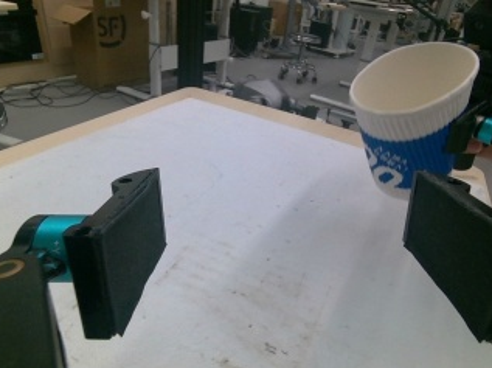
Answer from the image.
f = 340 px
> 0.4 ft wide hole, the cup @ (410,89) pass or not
Yes
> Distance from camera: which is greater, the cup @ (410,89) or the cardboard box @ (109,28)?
cardboard box
